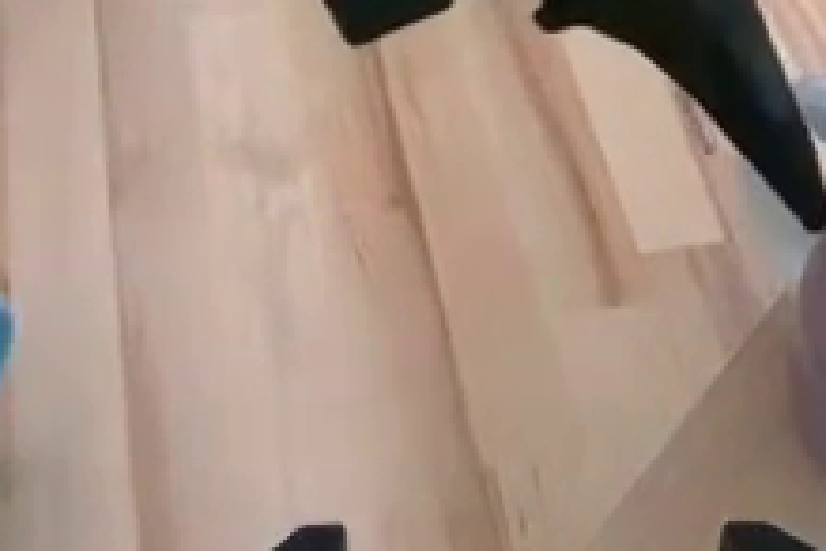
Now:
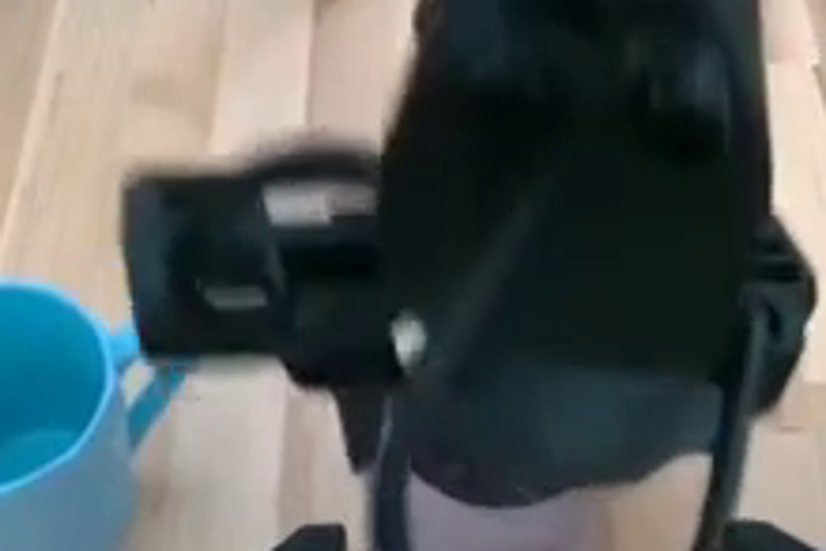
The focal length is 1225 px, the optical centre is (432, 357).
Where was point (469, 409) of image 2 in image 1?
moved
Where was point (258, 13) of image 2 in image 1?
out of view
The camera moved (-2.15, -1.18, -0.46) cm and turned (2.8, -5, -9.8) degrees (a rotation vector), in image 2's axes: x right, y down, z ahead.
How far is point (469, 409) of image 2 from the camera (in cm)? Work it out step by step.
Same point in image 1: it moved, so can't triangulate
Depth by eye ≈ 23.2 cm
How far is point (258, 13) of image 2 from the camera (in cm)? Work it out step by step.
Same point in image 1: out of view, so can't triangulate
Depth by eye ≈ 67.0 cm
